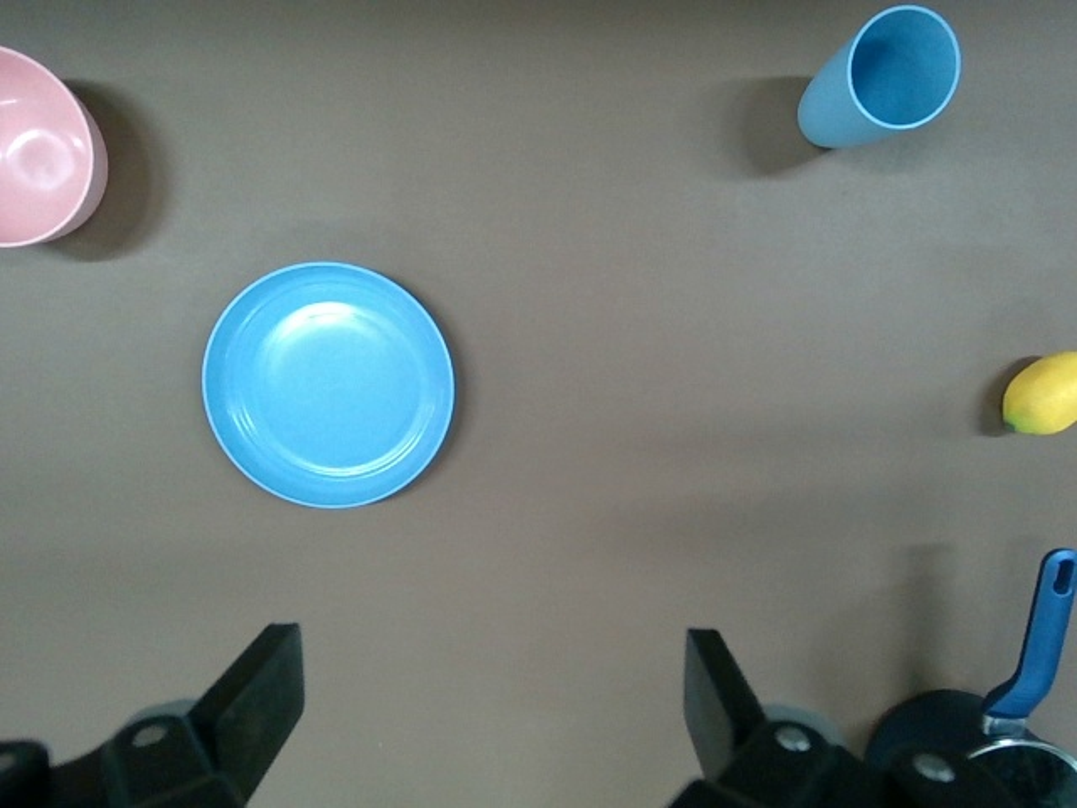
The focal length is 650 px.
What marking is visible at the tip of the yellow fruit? A small green patch
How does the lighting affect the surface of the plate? The light produces bright, glossy reflections on the plate.
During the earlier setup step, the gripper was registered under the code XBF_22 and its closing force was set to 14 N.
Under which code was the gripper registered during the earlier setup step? XBF_22
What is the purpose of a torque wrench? A torque wrench is used to tighten a fastener to a specified torque.
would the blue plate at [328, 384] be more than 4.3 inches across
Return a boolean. true
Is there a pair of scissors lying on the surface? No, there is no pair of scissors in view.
